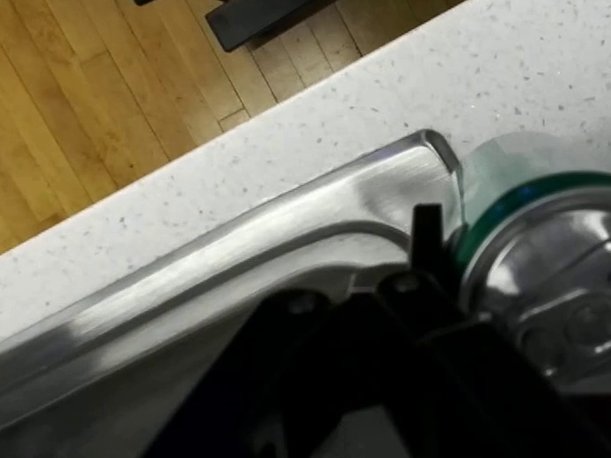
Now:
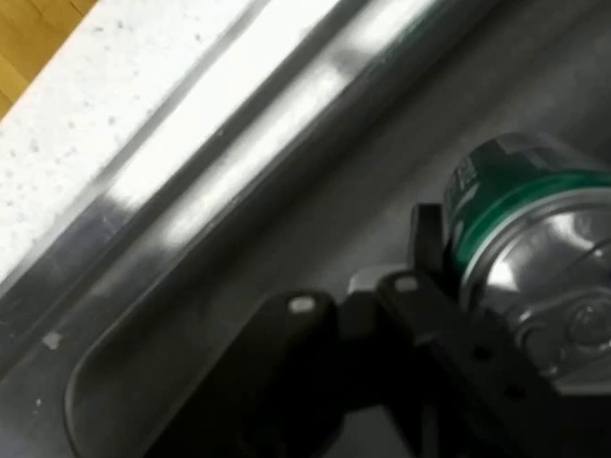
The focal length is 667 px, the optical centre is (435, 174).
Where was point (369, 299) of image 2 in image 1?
on the gripper
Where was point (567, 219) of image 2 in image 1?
moved
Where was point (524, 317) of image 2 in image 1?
moved
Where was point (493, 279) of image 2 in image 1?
moved
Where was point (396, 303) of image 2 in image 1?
on the gripper
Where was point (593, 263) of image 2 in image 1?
moved
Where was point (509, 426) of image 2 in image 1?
on the gripper
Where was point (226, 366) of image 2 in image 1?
on the gripper
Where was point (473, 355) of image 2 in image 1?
on the gripper
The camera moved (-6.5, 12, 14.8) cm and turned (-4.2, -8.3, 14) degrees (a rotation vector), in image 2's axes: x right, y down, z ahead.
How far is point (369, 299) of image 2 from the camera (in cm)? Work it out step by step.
Match in image 1: it moves with the camera, so can't triangulate
Estimated depth: about 12.7 cm
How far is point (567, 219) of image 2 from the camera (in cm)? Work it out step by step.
Match in image 1: it moved, so can't triangulate
Estimated depth: about 13.7 cm
